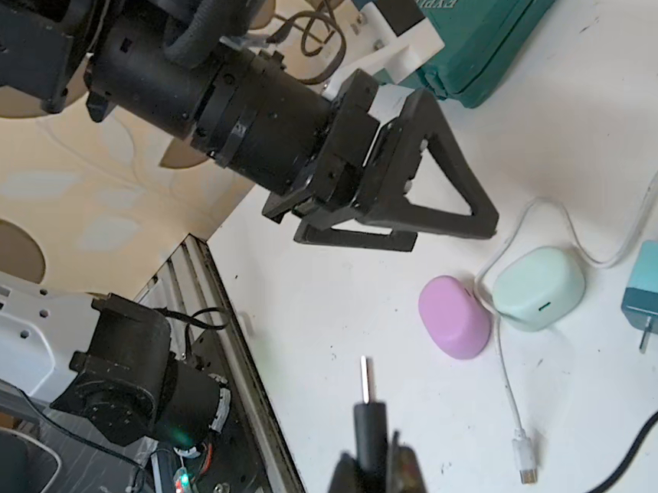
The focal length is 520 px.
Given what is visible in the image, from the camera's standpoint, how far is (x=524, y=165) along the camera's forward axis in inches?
16.14

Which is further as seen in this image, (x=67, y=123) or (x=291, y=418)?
(x=67, y=123)

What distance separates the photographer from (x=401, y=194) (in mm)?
251

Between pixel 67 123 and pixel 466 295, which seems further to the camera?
pixel 67 123

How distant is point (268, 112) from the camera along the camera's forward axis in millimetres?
255

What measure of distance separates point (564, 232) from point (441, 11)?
270 millimetres

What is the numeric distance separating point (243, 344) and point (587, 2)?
0.47m

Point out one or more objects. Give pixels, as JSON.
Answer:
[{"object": "black cable plug", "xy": [371, 413]}]

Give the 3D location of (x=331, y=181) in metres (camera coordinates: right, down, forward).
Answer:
(0.003, -0.031, 0.246)

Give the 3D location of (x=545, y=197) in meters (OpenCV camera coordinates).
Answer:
(0.168, -0.036, 0.381)

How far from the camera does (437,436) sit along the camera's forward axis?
0.35 metres

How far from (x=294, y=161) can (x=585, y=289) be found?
0.21m

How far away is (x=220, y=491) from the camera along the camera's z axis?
0.44 metres

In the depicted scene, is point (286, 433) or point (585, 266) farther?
point (286, 433)

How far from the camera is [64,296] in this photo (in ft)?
1.33

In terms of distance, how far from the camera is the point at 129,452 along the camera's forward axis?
0.55 meters

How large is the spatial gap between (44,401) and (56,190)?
355mm

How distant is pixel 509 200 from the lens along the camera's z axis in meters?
0.40
